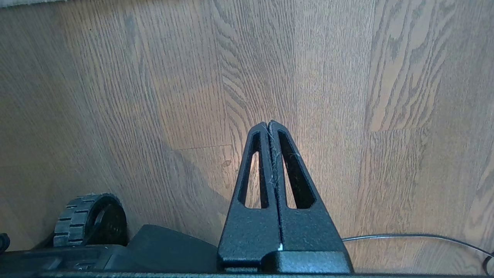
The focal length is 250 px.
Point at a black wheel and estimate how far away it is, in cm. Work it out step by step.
Position in the image: (91, 224)
Edge pixels: (58, 220), (125, 219)
Size in the image = sqrt((125 - 58)^2 + (220 - 219)^2) = 67 px
Real size ≈ 12.1 cm
Distance = focal length * real size / size in the image = 250 * 12.1 / 67 = 45.1 cm
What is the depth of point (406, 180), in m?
0.500
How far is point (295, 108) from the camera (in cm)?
44.4
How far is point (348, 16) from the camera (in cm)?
38.2
